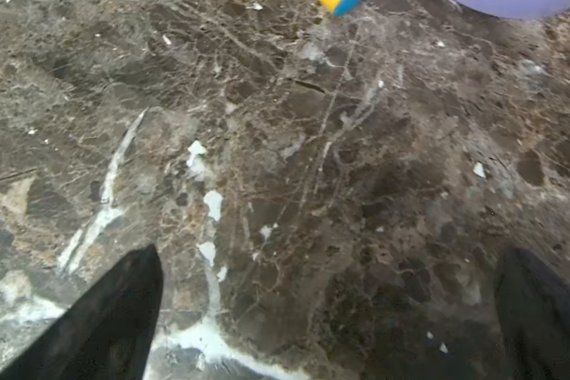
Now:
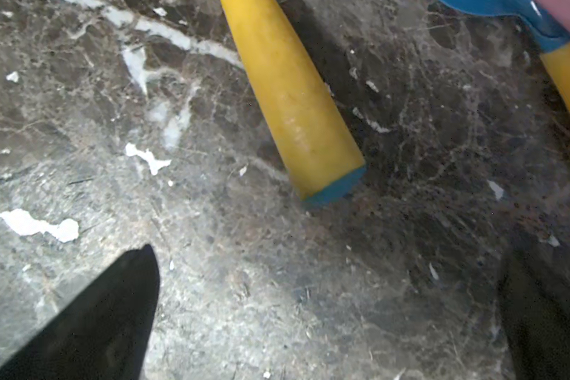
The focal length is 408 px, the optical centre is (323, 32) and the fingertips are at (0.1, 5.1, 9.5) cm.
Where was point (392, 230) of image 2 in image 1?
[132, 18]
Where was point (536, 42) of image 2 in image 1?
out of view
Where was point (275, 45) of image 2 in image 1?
out of view
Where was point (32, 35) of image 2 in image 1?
out of view
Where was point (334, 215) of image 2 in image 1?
[85, 16]
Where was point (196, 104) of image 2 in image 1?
out of view
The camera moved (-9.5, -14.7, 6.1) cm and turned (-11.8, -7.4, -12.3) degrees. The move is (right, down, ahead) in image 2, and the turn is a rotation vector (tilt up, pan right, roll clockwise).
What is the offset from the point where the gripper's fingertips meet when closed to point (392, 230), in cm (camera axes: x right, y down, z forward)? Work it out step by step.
Same point in image 1: (132, 18)
Lens distortion: small
Without the rotation = (132, 18) rotated by (11.8, 7.4, 12.3) degrees = (203, -100)
Parallax in y = -100 − 230 = -330 px
Pixels from centre = -100 − 32 = -132 px
Depth = (focal length × move down − pixels from centre × move ahead) ÷ parallax = (408 × (-14.7) − (-132) × 6.1) ÷ (-330) = (-5997.6 − (-805.2)) ÷ (-330) = -5192.4 ÷ (-330) = 15.7 cm
Right of the camera ≈ 2.7 cm
Down from the camera ≈ 7.1 cm
From the fingertips = (right, down, depth) − fingertips = (2.7, 7.1, 15.7) − (0.1, 5.1, 9.5) = (2.6, 2.0, 6.2) cm
Would the fingertips close on that exact spot? no
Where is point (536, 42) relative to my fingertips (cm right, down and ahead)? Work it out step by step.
Same point in image 1: out of view, so can't triangulate
Estimated depth ≈ 17.1 cm
Right of the camera = (x − centre x) × depth ÷ focal length = (536 − 323) × 17.1 ÷ 408 = 8.9 cm
Down from the camera = (y − centre y) × depth ÷ focal length = (42 − 32) × 17.1 ÷ 408 = 0.4 cm
From the fingertips = (right, down, depth) − fingertips = (8.9, 0.4, 17.1) − (0.1, 5.1, 9.5) = (8.8, -4.7, 7.6) cm
Would the fingertips close on that exact spot? no
